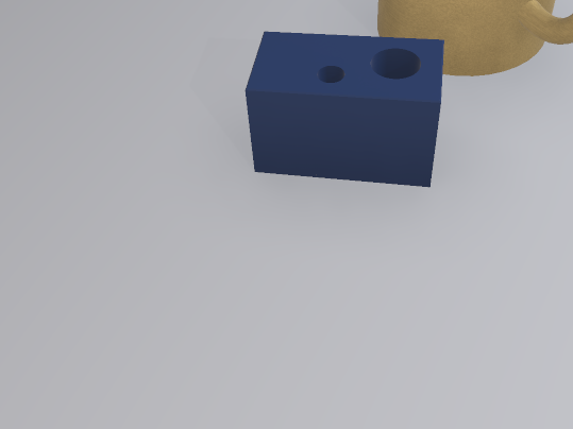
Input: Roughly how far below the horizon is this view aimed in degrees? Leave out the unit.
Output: 49
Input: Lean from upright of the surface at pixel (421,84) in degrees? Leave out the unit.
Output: 90
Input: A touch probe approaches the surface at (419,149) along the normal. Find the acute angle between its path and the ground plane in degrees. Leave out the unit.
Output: 0
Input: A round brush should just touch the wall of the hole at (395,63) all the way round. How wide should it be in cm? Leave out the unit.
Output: 1.7
